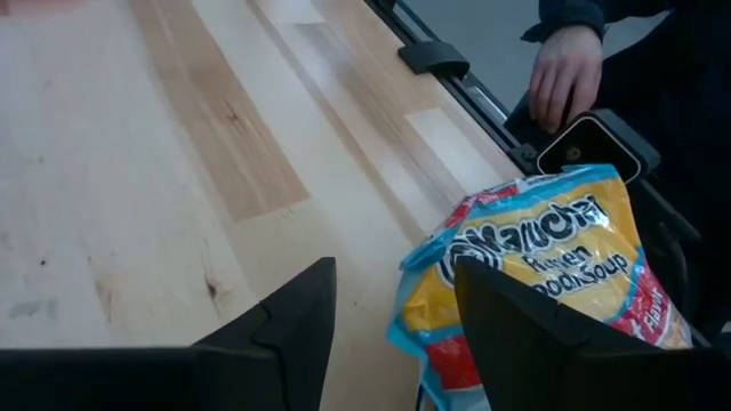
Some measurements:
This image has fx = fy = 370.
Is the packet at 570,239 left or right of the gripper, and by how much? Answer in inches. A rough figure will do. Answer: My estimate is 3 inches right.
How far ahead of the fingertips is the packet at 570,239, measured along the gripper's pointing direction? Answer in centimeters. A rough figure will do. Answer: Approximately 4 centimeters.
